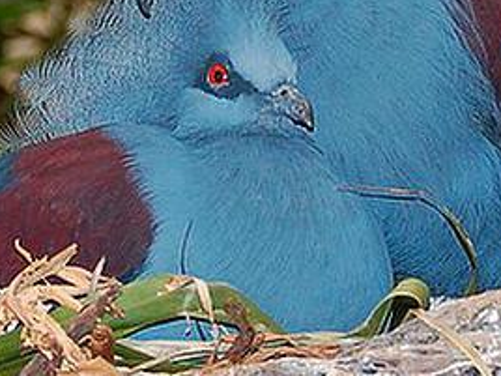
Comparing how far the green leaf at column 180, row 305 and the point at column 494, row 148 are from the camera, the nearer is the green leaf at column 180, row 305.
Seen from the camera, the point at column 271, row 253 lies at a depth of 1.34 m.
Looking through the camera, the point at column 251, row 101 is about 1.39 m away.
